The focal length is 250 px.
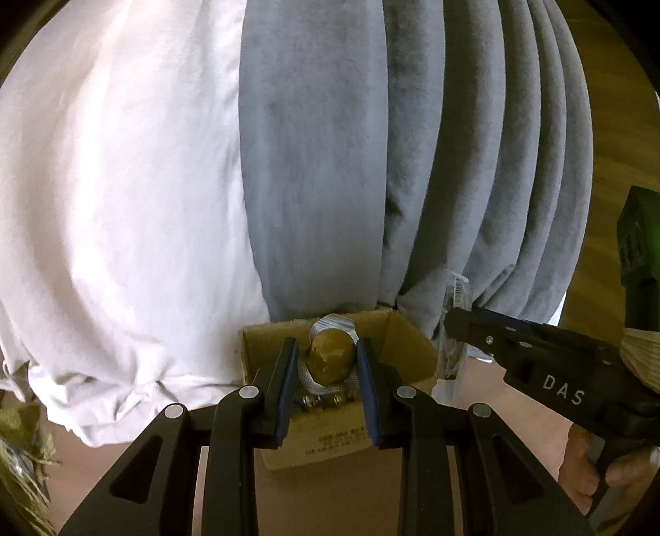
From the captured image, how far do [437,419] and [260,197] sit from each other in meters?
0.280

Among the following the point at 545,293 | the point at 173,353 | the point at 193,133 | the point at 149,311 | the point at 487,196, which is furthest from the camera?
the point at 545,293

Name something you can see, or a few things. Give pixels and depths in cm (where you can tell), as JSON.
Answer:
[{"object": "clear silver-edged wrapper", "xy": [331, 356]}, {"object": "open cardboard box", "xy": [408, 342], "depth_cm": 35.1}]

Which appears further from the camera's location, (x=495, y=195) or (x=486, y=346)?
(x=495, y=195)

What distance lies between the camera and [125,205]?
161 mm

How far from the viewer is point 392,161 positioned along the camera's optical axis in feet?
0.871

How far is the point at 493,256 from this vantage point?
37.6cm

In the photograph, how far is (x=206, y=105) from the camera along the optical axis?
0.568ft

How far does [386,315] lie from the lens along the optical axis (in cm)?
38.3

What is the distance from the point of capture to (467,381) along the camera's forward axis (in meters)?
0.431

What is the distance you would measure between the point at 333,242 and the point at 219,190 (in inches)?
5.45

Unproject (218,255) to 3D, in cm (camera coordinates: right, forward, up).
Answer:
(-11.0, 24.0, 2.5)

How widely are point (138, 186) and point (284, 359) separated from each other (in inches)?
7.27

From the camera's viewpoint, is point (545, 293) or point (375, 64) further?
point (545, 293)

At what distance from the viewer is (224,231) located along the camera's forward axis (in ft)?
0.779

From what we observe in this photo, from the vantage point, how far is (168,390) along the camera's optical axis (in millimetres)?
344

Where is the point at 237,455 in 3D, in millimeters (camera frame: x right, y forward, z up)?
(-23, 50, -44)

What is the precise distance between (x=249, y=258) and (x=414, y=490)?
0.911 feet
